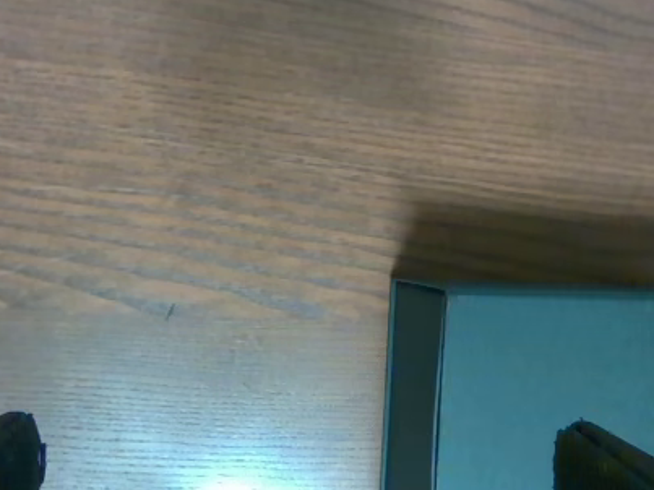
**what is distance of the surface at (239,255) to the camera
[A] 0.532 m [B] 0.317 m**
[B]

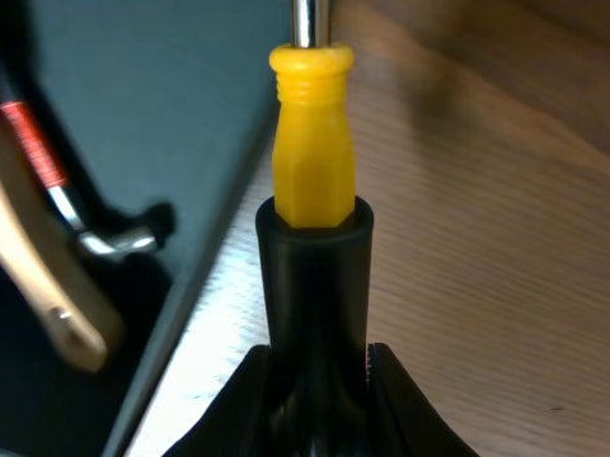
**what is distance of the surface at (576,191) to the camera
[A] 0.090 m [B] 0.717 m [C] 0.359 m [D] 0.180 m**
[D]

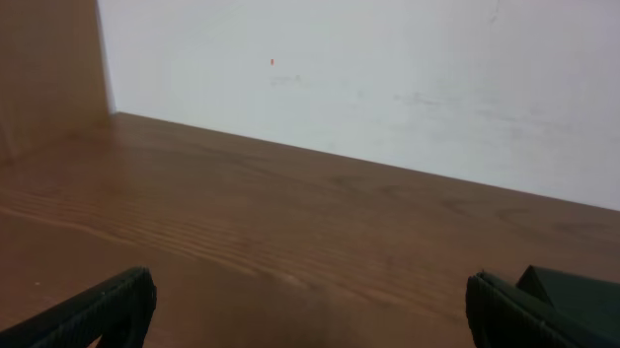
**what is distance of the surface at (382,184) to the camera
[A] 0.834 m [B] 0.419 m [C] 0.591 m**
[C]

